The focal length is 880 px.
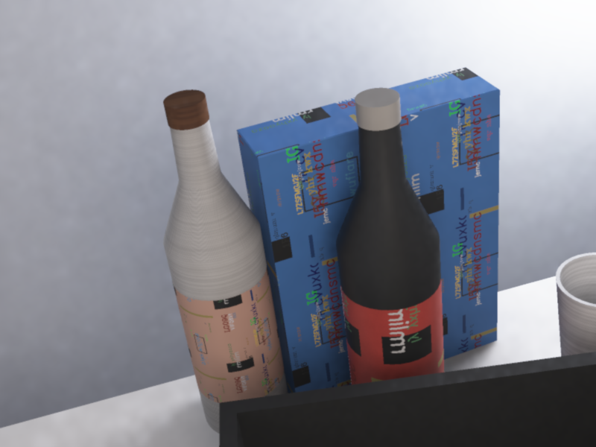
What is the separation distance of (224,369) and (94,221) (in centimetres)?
39.8

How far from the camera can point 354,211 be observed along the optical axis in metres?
0.621

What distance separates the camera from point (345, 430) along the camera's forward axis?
24.54 inches

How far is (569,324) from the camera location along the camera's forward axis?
69.6cm

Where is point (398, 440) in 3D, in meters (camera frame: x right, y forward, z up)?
(0.073, 0.633, -0.157)

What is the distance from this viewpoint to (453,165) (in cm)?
69.4

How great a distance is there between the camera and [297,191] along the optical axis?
653 millimetres

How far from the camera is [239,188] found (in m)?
1.068

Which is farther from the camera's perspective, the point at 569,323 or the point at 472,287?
the point at 472,287

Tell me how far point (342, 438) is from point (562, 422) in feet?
0.525

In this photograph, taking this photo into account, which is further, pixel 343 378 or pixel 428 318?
pixel 343 378

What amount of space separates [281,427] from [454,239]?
0.225 meters

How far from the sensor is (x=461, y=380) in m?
0.608

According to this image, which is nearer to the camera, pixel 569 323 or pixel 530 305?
pixel 569 323

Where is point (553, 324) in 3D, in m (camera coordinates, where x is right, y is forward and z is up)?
(0.240, 0.823, -0.095)

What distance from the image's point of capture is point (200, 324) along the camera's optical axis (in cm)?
68.4

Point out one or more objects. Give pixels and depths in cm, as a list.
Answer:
- bottle (388, 257): 61.2 cm

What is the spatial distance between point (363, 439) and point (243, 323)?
0.427ft
